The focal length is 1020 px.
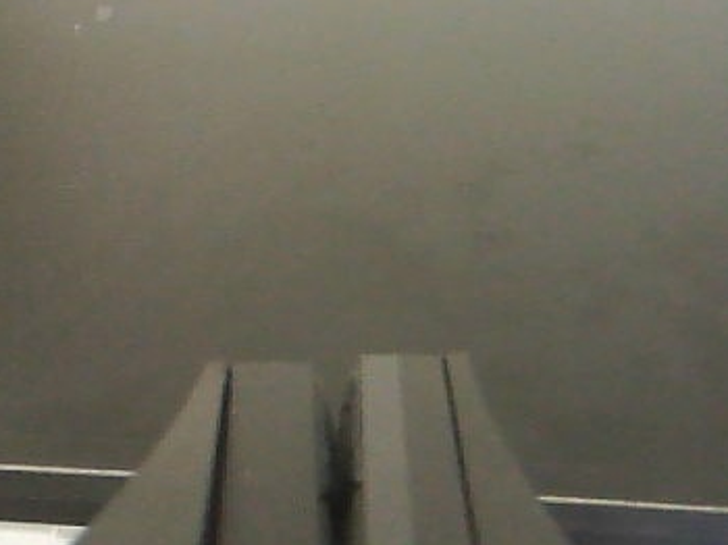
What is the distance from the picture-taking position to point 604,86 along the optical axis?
1.303 ft

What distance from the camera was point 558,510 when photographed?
25.7cm

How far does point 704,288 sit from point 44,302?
0.197 m

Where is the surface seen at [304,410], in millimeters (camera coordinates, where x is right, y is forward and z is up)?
(-6, 107, -14)

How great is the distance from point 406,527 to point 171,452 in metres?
0.024

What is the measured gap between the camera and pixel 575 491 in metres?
0.258

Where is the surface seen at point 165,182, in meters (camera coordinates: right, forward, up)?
(-0.069, 0.353, 0.031)

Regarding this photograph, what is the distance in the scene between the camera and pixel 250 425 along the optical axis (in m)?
0.105

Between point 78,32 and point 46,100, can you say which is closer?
point 46,100

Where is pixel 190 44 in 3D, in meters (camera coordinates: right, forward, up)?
(-0.073, 0.425, 0.096)

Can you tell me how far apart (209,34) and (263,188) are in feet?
0.378

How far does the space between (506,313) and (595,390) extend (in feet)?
0.117

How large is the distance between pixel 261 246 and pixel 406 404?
226 mm

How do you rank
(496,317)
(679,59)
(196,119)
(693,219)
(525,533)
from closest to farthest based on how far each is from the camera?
(525,533) < (496,317) < (693,219) < (196,119) < (679,59)

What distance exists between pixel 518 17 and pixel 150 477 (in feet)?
1.241

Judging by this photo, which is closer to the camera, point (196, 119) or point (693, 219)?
point (693, 219)

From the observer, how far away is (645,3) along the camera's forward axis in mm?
447

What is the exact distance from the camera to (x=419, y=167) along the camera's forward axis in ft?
1.177

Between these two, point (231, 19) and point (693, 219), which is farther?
point (231, 19)

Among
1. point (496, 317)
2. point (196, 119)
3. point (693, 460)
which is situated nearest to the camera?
point (693, 460)

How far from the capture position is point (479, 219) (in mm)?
337

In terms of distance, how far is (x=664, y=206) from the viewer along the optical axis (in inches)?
13.43

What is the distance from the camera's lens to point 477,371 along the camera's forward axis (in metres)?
0.287
